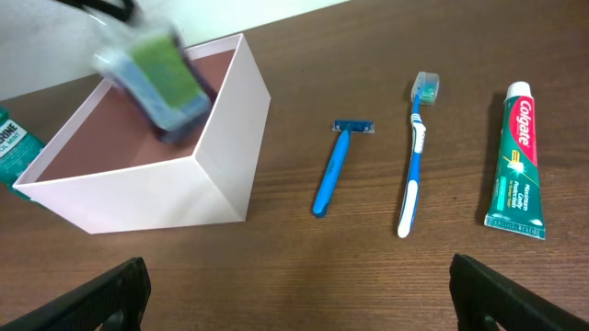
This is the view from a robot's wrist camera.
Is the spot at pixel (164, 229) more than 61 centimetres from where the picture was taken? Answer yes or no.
No
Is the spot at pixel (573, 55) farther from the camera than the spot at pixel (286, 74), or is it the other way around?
The spot at pixel (286, 74)
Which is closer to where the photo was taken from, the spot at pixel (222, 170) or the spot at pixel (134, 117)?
The spot at pixel (222, 170)
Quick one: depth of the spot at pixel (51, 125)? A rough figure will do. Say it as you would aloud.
Fifty-eight centimetres
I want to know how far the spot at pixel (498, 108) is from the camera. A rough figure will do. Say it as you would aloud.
Twenty-eight centimetres
